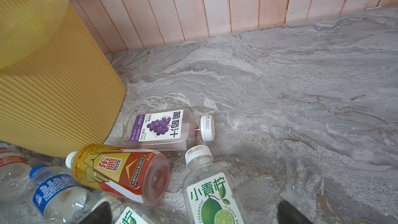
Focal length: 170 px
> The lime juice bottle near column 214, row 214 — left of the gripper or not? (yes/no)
No
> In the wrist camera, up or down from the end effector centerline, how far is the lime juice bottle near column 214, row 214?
9.4 cm down relative to the gripper axis.
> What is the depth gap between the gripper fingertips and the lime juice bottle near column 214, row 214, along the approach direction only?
It's 6.1 cm.
